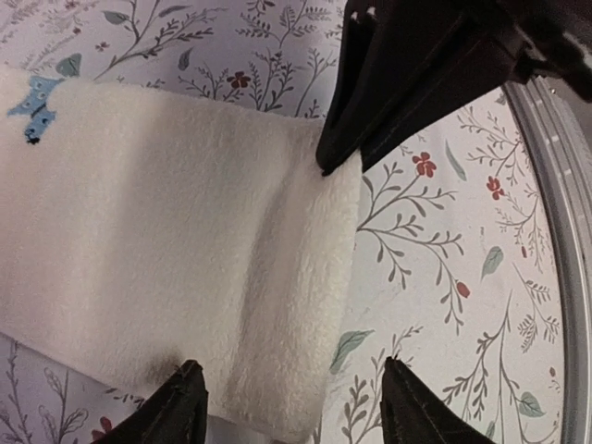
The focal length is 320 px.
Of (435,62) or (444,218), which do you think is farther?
(444,218)

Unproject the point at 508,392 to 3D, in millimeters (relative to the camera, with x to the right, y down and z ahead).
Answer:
(124, 101, 134)

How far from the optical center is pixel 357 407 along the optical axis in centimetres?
11.8

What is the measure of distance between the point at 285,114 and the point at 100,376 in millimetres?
158

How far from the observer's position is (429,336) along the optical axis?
5.44 inches

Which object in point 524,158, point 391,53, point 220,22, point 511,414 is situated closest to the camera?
point 391,53

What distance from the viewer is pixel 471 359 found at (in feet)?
0.451

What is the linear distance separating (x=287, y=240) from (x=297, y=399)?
5.7cm

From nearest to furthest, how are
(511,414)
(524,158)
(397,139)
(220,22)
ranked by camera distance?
(397,139) < (511,414) < (220,22) < (524,158)

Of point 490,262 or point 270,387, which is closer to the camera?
point 270,387

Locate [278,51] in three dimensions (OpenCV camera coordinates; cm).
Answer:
(-1.0, -11.1, 19.2)

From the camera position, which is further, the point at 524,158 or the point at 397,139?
the point at 524,158

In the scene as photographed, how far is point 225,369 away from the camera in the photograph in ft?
0.347

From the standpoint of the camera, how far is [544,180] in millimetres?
214

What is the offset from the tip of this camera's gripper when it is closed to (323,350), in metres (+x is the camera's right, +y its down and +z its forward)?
(0.009, -0.009, 0.002)

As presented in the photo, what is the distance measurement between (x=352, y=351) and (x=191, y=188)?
0.325 ft

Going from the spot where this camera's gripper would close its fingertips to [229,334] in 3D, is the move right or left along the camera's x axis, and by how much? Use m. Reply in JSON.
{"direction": "left", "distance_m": 0.024}

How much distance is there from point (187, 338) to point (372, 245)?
0.094 m

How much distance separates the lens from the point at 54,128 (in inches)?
4.94

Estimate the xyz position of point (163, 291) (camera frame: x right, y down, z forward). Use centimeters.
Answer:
(-5.1, 2.9, 11.3)

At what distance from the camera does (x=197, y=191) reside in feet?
0.423

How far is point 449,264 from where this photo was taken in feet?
0.513

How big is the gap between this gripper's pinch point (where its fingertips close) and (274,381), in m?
0.007

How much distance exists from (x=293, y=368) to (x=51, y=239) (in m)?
0.114

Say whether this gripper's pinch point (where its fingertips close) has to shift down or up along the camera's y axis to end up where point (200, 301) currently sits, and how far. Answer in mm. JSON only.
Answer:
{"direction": "up", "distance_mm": 20}

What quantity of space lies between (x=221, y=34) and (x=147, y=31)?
53mm

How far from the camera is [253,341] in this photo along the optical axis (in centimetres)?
10.6
